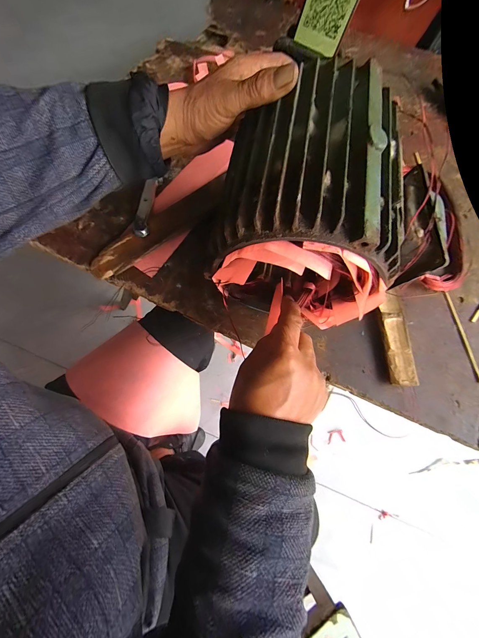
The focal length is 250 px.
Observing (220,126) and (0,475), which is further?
(220,126)

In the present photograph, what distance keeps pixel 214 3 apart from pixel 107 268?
2.077ft

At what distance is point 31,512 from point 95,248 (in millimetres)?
315

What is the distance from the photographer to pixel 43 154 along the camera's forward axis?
0.22m

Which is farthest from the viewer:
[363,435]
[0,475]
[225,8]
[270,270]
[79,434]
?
[363,435]

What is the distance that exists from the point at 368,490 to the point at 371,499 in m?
0.03

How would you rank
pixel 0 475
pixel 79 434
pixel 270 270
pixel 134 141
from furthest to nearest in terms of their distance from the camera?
pixel 270 270 → pixel 134 141 → pixel 79 434 → pixel 0 475

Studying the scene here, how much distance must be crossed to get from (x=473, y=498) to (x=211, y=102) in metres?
1.32

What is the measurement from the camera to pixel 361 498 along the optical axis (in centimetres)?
87.8

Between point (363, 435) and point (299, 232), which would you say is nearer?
point (299, 232)

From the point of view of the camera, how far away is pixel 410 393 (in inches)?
13.41

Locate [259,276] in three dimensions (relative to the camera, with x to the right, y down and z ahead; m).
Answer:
(0.022, -0.052, 0.321)

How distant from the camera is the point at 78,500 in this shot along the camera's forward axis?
192 millimetres

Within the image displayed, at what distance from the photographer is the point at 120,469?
226mm

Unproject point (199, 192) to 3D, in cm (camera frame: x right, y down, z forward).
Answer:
(-6.6, -19.7, 39.3)

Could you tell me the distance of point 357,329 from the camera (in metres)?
0.36

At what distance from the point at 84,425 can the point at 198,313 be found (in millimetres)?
187

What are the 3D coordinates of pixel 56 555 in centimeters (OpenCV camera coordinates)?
(-12.7, 16.3, 16.3)

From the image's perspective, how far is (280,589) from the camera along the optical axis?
0.19m

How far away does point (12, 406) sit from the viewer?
0.20m

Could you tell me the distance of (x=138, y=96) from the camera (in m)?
0.23

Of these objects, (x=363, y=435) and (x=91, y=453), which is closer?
(x=91, y=453)

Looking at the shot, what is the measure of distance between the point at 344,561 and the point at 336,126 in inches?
42.23
